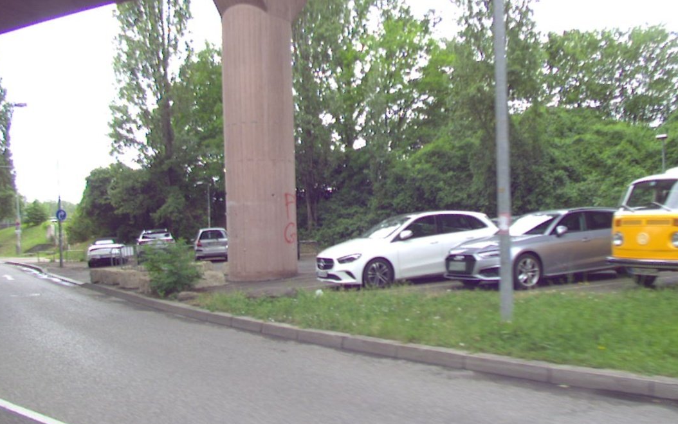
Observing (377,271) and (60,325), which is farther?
(377,271)

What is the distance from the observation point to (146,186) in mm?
44944

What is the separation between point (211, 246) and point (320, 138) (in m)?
13.5

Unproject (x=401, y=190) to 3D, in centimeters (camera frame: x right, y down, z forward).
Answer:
(323, -108, 3324)

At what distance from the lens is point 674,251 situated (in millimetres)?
9955

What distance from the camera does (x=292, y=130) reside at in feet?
60.1

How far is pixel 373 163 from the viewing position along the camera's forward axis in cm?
3370

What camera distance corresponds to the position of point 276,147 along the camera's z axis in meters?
17.7

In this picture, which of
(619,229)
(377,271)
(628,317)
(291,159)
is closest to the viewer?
(628,317)

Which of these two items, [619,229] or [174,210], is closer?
[619,229]

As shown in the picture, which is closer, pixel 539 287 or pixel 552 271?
pixel 539 287

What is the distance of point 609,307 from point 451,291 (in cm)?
318

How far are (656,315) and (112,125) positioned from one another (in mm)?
38592

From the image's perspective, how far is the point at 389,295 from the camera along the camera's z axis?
11267 millimetres

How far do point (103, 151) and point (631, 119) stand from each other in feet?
111

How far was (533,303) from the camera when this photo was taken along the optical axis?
8.75 metres

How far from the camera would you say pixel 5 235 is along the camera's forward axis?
77097 millimetres

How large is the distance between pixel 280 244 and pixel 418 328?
373 inches

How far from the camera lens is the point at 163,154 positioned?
4592 cm

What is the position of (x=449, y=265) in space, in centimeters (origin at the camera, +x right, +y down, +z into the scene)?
(212, 100, 1218)

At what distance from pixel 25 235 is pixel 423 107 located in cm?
4820

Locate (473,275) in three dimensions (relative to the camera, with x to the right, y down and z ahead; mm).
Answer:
(2502, 1154, 11907)

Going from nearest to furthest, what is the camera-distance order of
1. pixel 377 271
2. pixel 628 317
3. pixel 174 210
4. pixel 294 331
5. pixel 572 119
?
pixel 628 317, pixel 294 331, pixel 377 271, pixel 572 119, pixel 174 210
